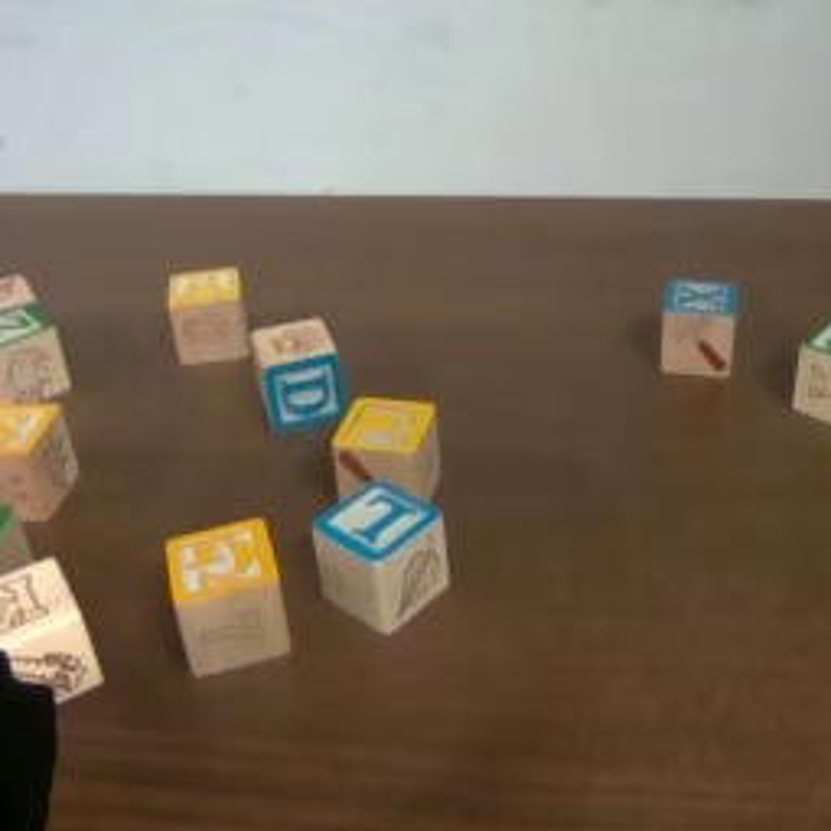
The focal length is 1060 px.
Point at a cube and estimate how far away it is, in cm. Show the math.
Position in the image: (226, 571)
Endpoints: (210, 529), (244, 662)
Apparent size = sqrt((244 - 210)^2 + (662 - 529)^2) = 137 px
True size ≈ 4.1 cm
Depth = focal length * true size / apparent size = 1060 * 4.1 / 137 = 31.7 cm
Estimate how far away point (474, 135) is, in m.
0.623
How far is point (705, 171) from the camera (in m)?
0.628
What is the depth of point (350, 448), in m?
0.369
